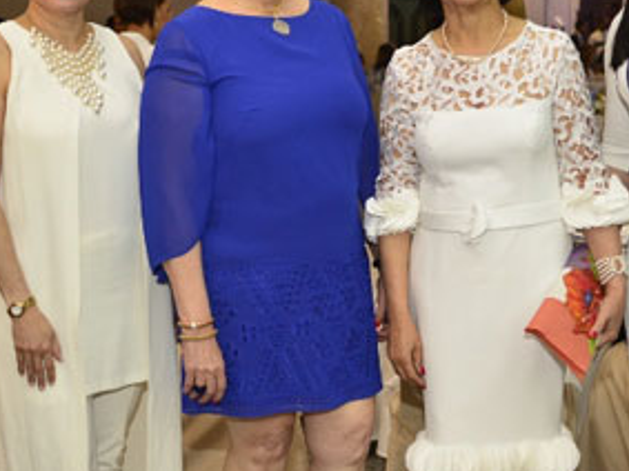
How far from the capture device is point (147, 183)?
2.09 meters

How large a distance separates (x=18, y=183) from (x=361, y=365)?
0.79 meters

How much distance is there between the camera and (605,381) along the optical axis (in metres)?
3.19

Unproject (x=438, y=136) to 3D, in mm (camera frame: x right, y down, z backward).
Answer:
(249, -197, -2122)

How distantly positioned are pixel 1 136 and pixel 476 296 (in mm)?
992

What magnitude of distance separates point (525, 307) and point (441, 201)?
0.28 meters

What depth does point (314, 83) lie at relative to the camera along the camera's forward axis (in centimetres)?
211

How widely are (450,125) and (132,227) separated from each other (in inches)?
27.0

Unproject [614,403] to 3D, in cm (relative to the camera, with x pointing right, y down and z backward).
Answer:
(91, 51, -318)

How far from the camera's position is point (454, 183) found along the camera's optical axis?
84.7 inches

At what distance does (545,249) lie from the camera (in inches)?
84.7

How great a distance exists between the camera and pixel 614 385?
3.16 meters

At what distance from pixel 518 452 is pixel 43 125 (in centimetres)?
116

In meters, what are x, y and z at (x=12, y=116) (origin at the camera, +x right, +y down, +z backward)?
(-0.58, -0.23, -2.10)

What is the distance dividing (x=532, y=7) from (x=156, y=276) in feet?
56.6

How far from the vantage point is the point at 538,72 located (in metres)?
2.08

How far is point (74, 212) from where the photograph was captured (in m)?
2.13

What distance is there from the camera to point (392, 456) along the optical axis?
2939 millimetres
